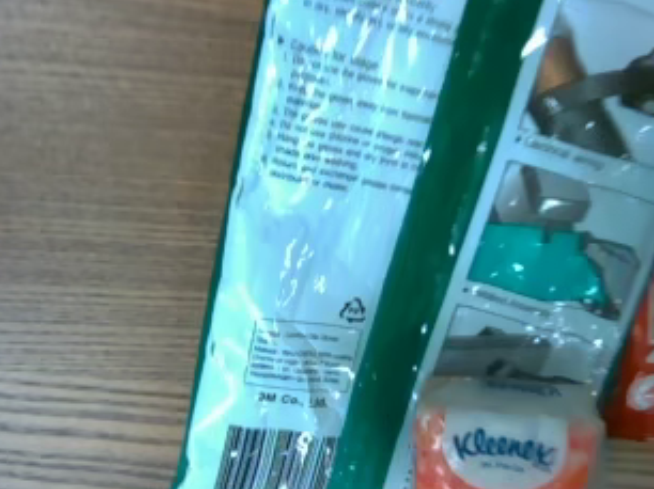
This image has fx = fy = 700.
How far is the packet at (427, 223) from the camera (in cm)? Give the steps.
Physical size ≈ 12.6 cm
Edges: (233, 182), (647, 270)
Apparent size = √((647 - 233)² + (270 - 182)²) = 423 px
Distance from the camera = focal length · physical size / apparent size = 700 · 12.6 / 423 = 20.9 cm
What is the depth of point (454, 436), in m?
0.203
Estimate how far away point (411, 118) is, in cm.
19.5
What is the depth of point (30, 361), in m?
0.223
